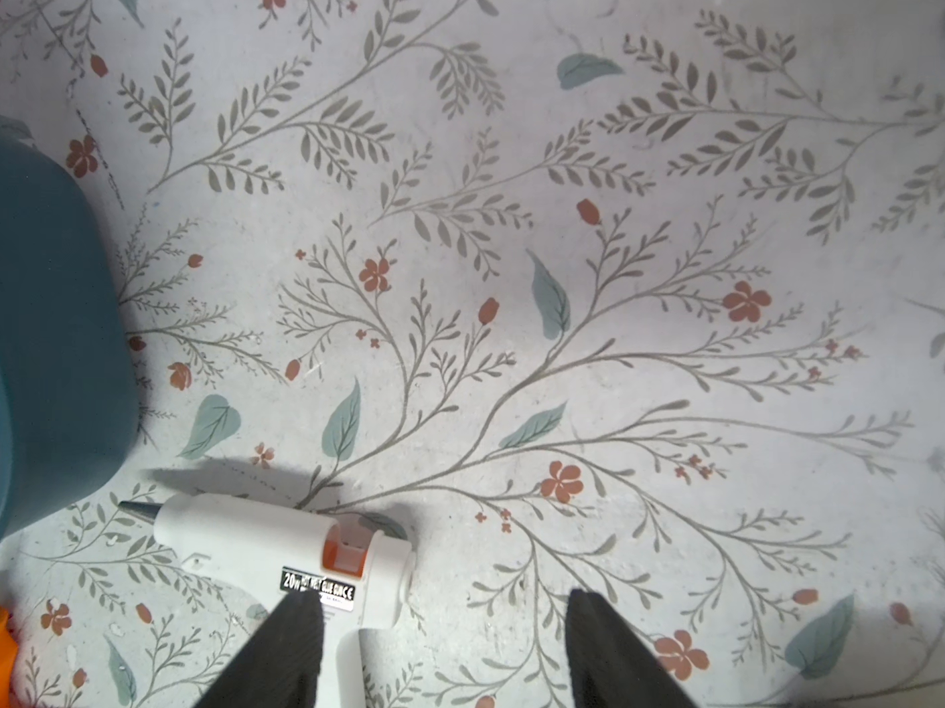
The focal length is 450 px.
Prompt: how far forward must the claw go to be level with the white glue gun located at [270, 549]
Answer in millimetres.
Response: The white glue gun located at [270, 549]: 62 millimetres.

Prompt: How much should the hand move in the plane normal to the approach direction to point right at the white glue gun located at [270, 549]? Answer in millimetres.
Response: The gripper should go 67 millimetres to the left and 49 millimetres down.

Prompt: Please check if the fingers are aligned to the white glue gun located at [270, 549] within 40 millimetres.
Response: nope

